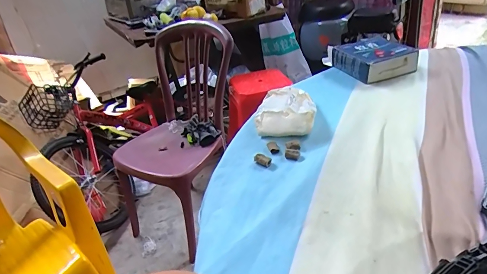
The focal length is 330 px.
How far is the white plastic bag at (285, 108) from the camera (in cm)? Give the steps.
Edge pixels: (256, 111), (316, 111)
True size: about 11.7 cm
Apparent size = 316 - 256 = 60 px
Depth = focal length * true size / apparent size = 330 * 11.7 / 60 = 64.3 cm
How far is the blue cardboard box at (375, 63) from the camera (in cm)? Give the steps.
Edge pixels: (336, 68), (417, 49)
True size: about 19.8 cm
Apparent size = sqrt((417 - 336)^2 + (68 - 49)^2) = 83 px
Depth = focal length * true size / apparent size = 330 * 19.8 / 83 = 78.7 cm
